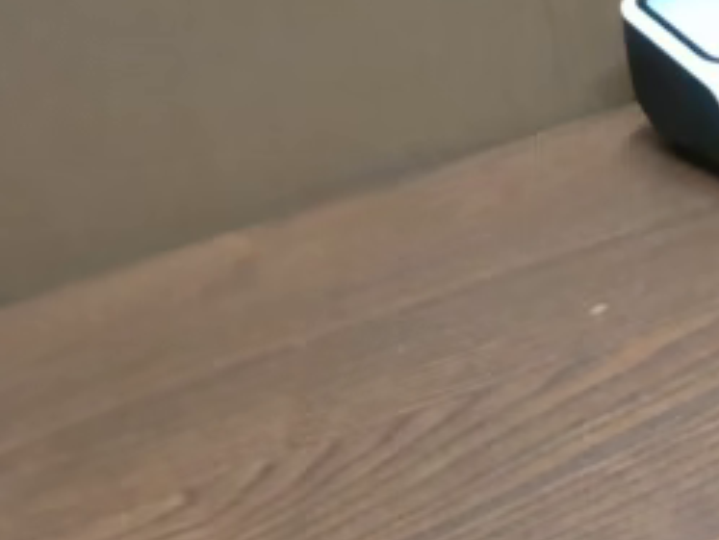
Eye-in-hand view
Does the spot at pixel (243, 4) or the spot at pixel (298, 333) sit farther from the camera?
=> spot at pixel (243, 4)
Estimate the camera's range to the spot at pixel (382, 93). (in millimetres) Digits only.
=> 620
Give me the depth of the spot at pixel (555, 212). (in millimetres) Digits only.
=> 523
Depth to the spot at pixel (301, 41), please. (in millimetres) Digits only.
=> 604
Can you tell how far the spot at pixel (550, 460) is from the camera? (in millimetres) Digits only.
=> 354
Estimate the camera's range to the spot at pixel (12, 466). (in millimetres) Digits only.
=> 477
Kindly provide the distance between the spot at pixel (12, 466) and the spot at pixel (301, 41). (in millimetres) Digits only.
=> 300
